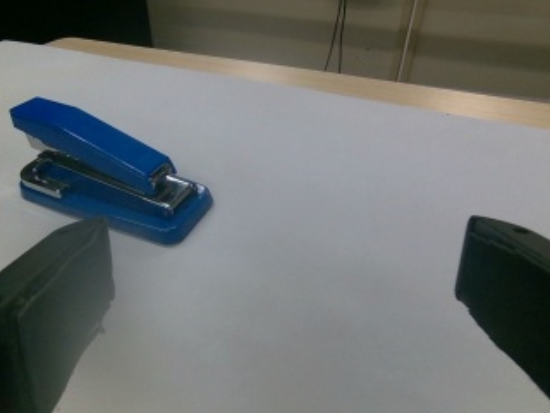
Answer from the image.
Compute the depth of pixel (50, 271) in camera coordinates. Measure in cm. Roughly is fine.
approximately 7cm
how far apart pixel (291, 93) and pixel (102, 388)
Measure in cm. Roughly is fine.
approximately 29cm
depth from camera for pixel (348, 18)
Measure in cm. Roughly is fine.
approximately 134cm
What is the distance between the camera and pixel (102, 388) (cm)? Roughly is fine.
approximately 15cm
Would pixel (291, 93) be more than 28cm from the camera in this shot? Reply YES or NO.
YES
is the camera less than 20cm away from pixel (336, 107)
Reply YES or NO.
NO
